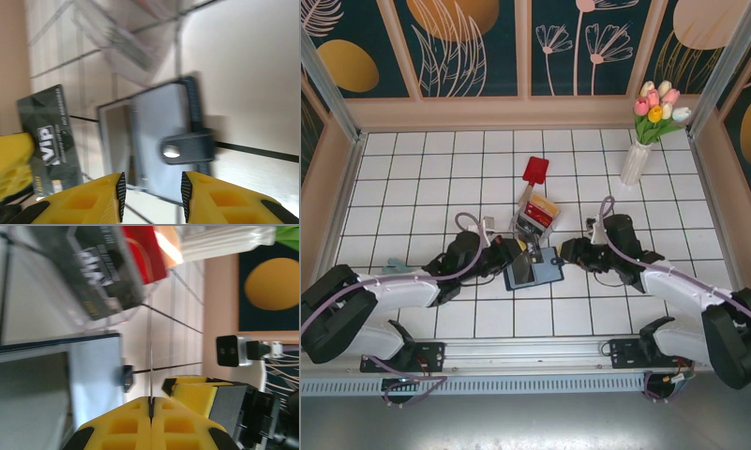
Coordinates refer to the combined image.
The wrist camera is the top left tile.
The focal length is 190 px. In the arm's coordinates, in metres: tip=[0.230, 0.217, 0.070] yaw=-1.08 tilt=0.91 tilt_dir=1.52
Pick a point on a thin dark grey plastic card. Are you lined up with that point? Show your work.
Thin dark grey plastic card: pixel (46, 140)
Where the gripper would land if lowered vertically: (203, 162)
Error right in the picture ≈ -0.090 m
Error up in the picture ≈ 0.013 m
Picture right, in the arm's axes = (cos(yaw), sin(yaw)) = (cos(-1.08), sin(-1.08)) = (0.471, -0.882)
Picture up, in the arm's axes = (-sin(yaw), cos(yaw)) = (0.882, 0.471)
Move = error right × picture right + error up × picture up = -0.090 × (0.471, -0.882) + 0.013 × (0.882, 0.471) = (-0.031, 0.086) m
Target = tip + move = (0.230, 0.217) + (-0.031, 0.086) = (0.199, 0.303) m
Distance to move = √((-0.031)² + 0.086²) = 0.091 m
Lined up (within 0.02 m)? 0.091 ≥ 0.02, so no
